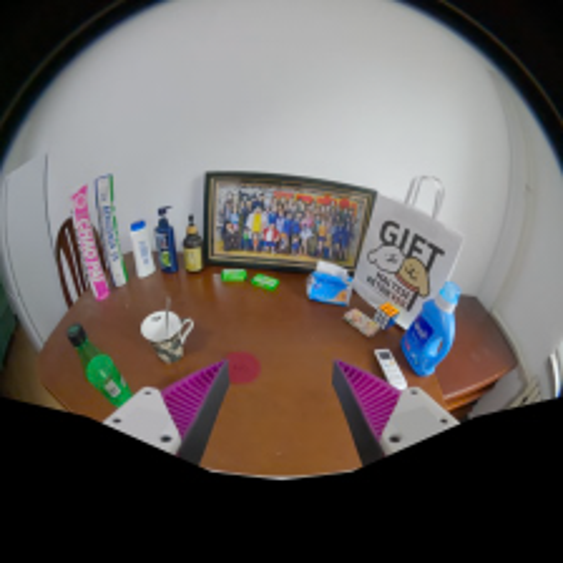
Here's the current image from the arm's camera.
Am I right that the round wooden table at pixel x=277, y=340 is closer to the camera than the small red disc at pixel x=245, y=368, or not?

no

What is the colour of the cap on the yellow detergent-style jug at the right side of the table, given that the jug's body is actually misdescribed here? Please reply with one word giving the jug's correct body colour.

Blue

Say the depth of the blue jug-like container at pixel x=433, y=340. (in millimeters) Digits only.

430

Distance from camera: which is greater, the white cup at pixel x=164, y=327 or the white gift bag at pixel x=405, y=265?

white gift bag

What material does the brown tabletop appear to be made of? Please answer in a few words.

Polished or varnished wood

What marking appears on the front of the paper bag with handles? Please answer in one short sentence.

The bag bears the word "GIFT" in large dark letters above a cartoon drawing.

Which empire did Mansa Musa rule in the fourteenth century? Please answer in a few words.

The Mali Empire

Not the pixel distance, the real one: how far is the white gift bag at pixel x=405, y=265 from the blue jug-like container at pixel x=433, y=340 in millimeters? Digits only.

239

